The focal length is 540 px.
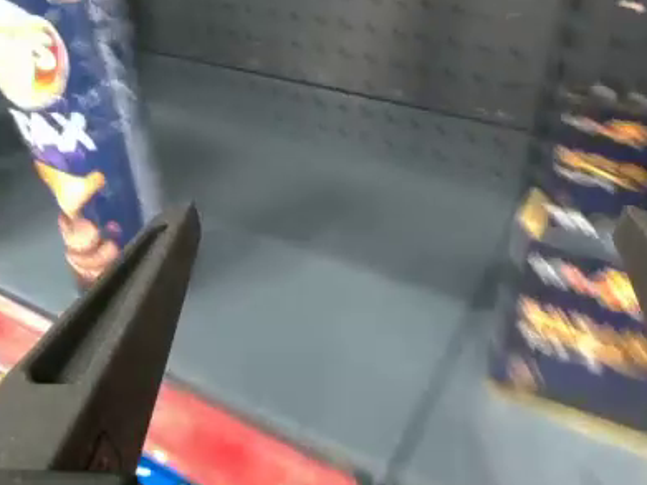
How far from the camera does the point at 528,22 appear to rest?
15.83 inches

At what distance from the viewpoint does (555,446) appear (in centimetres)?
27.8

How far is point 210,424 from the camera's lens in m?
0.309

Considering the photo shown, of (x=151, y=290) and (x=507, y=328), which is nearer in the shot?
(x=151, y=290)

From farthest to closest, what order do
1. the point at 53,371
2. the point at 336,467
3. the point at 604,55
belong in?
the point at 604,55 > the point at 336,467 > the point at 53,371

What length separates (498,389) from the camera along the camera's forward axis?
30.9 cm

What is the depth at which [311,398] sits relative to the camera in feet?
1.007

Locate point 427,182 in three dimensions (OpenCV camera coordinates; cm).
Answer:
(9.8, -5.6, 50.0)

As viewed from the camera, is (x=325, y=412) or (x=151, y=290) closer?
(x=151, y=290)

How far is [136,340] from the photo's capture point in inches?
3.61

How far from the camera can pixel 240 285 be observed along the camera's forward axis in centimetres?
38.5

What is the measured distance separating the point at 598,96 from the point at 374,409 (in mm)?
285

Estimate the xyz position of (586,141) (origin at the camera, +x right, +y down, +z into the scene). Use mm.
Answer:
(200, -77, 394)

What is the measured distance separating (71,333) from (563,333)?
25.4cm

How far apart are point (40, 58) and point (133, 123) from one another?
5.4cm

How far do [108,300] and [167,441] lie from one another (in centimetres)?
25.6

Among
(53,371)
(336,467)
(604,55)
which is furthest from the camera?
(604,55)

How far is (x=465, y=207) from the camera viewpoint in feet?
1.530

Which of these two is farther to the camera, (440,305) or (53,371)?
(440,305)

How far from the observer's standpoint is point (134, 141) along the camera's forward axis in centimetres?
30.4

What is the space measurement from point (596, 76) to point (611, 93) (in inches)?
0.68

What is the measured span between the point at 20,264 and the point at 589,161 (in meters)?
0.425

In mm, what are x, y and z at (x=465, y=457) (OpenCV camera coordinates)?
(74, 111, 274)
